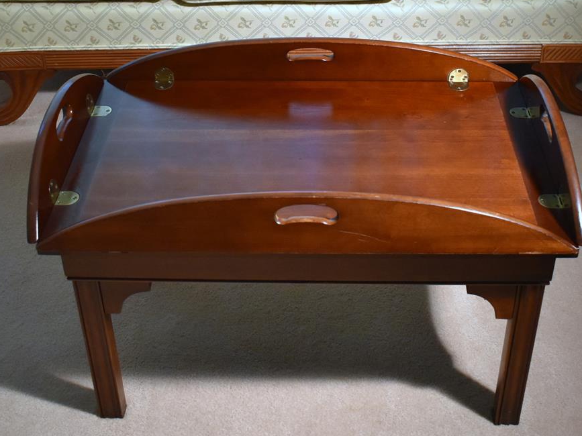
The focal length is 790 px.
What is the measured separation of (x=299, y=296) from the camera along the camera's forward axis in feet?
5.68

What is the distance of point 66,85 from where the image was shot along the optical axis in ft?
4.68

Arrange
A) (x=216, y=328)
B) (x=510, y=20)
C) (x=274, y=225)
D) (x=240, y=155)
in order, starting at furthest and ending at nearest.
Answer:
(x=510, y=20) → (x=216, y=328) → (x=240, y=155) → (x=274, y=225)

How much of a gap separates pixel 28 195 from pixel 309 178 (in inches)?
17.8

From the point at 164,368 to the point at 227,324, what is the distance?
169mm

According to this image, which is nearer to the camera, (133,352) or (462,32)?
(133,352)

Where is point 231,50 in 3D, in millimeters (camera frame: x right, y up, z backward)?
(-122, 341, -1611)

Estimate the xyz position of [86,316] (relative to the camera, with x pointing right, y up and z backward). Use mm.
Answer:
(-345, -167, -1334)

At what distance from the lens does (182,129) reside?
4.86 ft

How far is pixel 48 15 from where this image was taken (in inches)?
85.7

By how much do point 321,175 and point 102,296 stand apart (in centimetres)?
42

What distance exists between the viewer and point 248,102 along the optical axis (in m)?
1.56

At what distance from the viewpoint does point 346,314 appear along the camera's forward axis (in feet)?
5.53

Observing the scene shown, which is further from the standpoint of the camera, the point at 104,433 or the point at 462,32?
the point at 462,32

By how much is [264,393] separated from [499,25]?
124 cm

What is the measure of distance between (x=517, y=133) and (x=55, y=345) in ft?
3.31

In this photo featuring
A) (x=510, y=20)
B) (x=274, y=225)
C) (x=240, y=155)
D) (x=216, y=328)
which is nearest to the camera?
(x=274, y=225)

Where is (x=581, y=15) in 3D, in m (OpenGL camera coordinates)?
(0.79, 0.55, -2.13)

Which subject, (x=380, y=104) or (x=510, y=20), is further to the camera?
(x=510, y=20)

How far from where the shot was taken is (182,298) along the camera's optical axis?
5.70ft

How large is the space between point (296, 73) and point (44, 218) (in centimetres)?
62

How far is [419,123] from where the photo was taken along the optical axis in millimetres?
1480

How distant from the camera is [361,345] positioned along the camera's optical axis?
161cm
